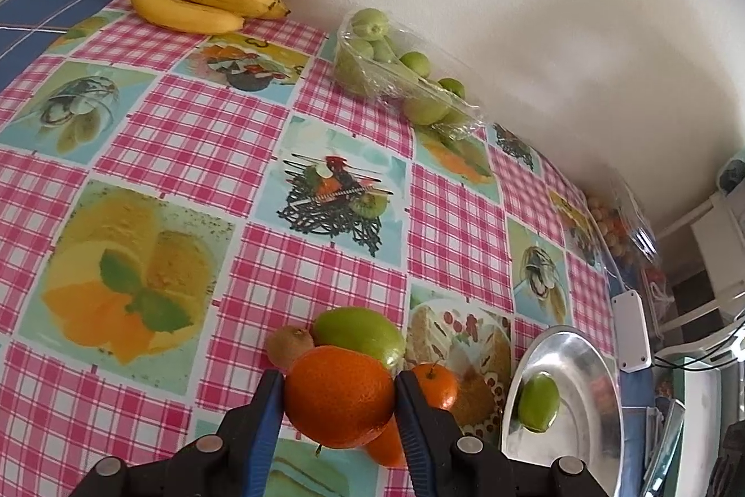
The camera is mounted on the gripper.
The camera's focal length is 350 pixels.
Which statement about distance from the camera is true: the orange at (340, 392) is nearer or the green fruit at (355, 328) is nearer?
the orange is nearer
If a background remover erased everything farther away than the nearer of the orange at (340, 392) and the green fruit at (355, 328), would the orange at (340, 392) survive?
yes
